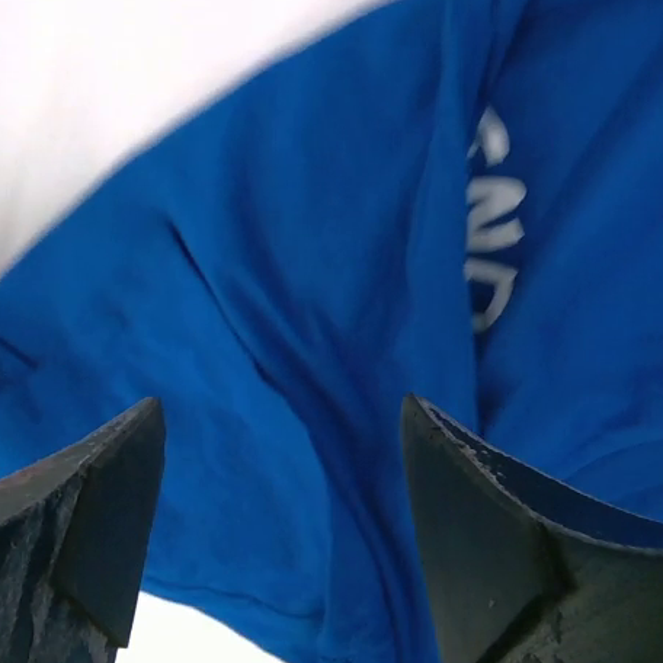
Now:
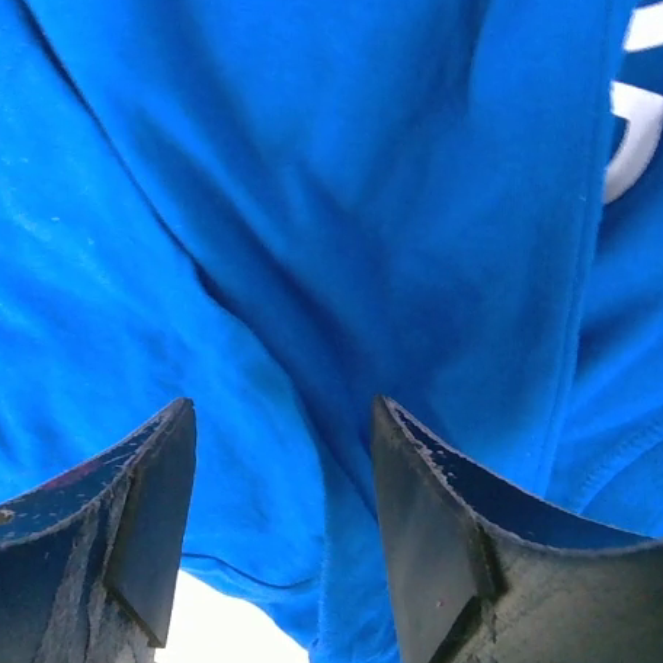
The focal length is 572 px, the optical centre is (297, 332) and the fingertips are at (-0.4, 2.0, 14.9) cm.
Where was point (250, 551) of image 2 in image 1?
[278, 586]
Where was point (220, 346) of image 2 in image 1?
[270, 422]
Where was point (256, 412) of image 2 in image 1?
[287, 466]
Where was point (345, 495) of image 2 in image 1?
[349, 530]
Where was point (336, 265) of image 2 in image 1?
[342, 370]
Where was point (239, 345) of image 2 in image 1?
[282, 420]
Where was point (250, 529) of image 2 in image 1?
[283, 562]
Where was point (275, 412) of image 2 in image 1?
[300, 464]
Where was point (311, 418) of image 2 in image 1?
[325, 466]
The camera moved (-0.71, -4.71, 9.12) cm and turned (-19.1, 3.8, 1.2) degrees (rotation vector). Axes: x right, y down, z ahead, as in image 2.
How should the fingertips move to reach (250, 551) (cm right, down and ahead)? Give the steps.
Match in image 1: (278, 586)
Lens distortion: small
With the camera's turn undone = (278, 586) rotated by (19.1, -3.8, -1.2) degrees = (246, 382)
Parallax in y = 382 - 551 = -169 px
Pixels from centre = 382 - 332 = 50 px
Depth = (focal length * move down - pixels from centre * move ahead) / parallax = (572 * (-4.71) - 50 * 9.12) / (-169) = (-2694.12 - 456) / (-169) = -3150.12 / (-169) = 18.6 cm
Right of the camera = (x - centre x) * depth / focal length = (250 - 297) * 18.6 / 572 = -1.5 cm
Down from the camera = (y - centre y) * depth / focal length = (551 - 332) * 18.6 / 572 = 7.1 cm
From the fingertips = (right, down, depth) - fingertips = (-1.5, 7.1, 18.6) - (-0.4, 2.0, 14.9) = (-1.1, 5.1, 3.7) cm
Between the fingers? no
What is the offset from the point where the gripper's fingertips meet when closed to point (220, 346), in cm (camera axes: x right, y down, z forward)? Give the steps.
Match in image 1: (270, 422)
Lens distortion: small
With the camera's turn undone = (270, 422) rotated by (19.1, -3.8, -1.2) degrees = (231, 230)
Parallax in y = 230 - 346 = -116 px
Pixels from centre = 230 - 332 = -102 px
Depth = (focal length * move down - pixels from centre * move ahead) / parallax = (572 * (-4.71) - (-102) * 9.12) / (-116) = (-2694.12 - (-930.24)) / (-116) = -1763.88 / (-116) = 15.2 cm
Right of the camera = (x - centre x) * depth / focal length = (220 - 297) * 15.2 / 572 = -2.0 cm
Down from the camera = (y - centre y) * depth / focal length = (346 - 332) * 15.2 / 572 = 0.4 cm
From the fingertips = (right, down, depth) - fingertips = (-2.0, 0.4, 15.2) - (-0.4, 2.0, 14.9) = (-1.6, -1.6, 0.3) cm
Between the fingers? maybe
